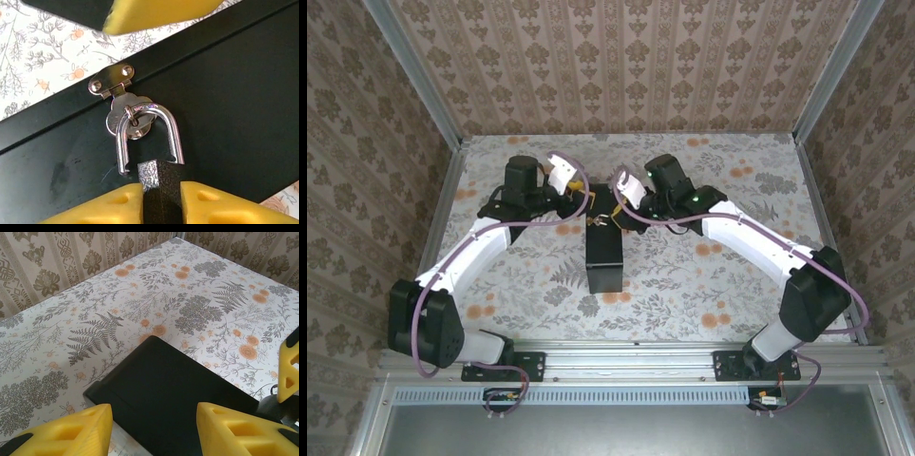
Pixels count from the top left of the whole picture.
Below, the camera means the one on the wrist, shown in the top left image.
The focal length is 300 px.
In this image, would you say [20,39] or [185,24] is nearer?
[185,24]

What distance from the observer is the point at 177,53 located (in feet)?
0.46

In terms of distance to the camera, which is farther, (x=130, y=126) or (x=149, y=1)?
(x=130, y=126)

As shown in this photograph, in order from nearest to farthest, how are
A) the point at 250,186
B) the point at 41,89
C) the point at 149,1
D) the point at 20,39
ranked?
1. the point at 149,1
2. the point at 250,186
3. the point at 41,89
4. the point at 20,39

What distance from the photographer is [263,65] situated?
0.442 feet

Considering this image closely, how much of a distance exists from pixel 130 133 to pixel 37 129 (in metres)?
0.04

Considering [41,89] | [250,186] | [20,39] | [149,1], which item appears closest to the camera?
[149,1]

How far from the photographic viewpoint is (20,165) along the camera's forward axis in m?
0.14

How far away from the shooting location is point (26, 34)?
1.272 feet

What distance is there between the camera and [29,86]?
0.36m

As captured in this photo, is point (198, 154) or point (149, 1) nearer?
point (149, 1)

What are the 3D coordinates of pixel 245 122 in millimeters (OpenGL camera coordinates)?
(41, -5, -128)

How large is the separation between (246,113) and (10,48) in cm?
34.6

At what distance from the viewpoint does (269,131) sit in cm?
12.6

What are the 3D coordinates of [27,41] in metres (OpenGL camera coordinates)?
(-0.159, 0.091, -0.383)

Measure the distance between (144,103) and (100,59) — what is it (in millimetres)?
243

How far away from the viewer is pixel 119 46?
360 mm

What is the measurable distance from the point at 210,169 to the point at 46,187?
0.07m

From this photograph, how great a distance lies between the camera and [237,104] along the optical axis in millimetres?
131

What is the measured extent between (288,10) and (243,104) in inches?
2.22

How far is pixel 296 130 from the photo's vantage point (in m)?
0.12

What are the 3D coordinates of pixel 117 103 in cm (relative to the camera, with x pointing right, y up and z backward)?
(-1.4, 0.4, -13.3)

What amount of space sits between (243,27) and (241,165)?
66 mm
